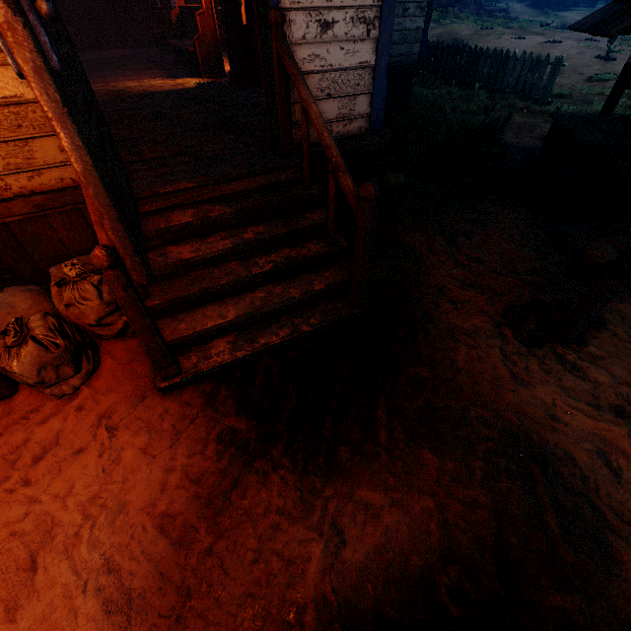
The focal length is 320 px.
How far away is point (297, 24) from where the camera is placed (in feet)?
8.75

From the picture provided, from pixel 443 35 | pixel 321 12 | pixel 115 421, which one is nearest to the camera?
pixel 115 421

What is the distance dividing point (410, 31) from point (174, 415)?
29.1 ft

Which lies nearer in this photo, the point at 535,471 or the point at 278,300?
the point at 535,471

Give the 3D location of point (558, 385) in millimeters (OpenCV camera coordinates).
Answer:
(1804, 523, 2342)

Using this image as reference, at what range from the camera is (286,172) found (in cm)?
295

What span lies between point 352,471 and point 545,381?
1.63 meters

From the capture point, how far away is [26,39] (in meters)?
1.05

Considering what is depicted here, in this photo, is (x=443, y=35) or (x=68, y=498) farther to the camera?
(x=443, y=35)

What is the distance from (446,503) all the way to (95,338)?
298 cm

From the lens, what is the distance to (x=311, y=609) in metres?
1.48

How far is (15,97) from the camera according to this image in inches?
86.7

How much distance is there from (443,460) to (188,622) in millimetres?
1572

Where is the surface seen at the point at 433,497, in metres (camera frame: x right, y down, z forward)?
(0.68, 1.05, 1.83)

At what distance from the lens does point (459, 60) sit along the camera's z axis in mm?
10094

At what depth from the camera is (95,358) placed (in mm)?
2502

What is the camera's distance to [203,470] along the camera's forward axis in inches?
77.4

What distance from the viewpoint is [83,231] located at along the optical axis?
118 inches

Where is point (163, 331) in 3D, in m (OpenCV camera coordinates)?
(-1.15, 0.12, 2.38)

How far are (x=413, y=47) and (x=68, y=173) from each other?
7865 millimetres

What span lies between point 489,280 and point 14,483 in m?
4.06

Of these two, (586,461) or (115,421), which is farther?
(115,421)

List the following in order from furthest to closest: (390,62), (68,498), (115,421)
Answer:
(390,62) → (115,421) → (68,498)
